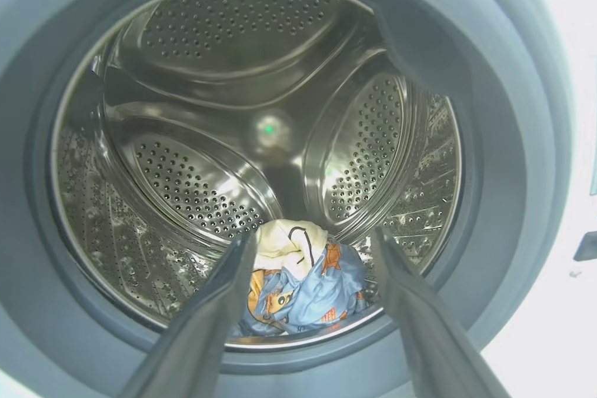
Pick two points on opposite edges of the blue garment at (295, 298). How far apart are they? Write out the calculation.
Physical size ~ 6.9 cm
Endpoints: (285, 268), (307, 330)
Size in pixels = sqrt((307 - 285)**2 + (330 - 268)**2) = 66 px
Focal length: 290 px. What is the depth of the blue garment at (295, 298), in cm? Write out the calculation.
Distance = focal length * physical size / size in pixels = 290 * 6.9 / 66 = 30.3 cm
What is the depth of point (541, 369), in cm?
22.2
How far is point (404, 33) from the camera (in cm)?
12.8
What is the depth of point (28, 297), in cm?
14.8
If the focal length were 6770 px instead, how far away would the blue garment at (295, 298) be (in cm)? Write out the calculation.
Distance = focal length * physical size / size in pixels = 6770 * 6.9 / 66 = 707.8 cm
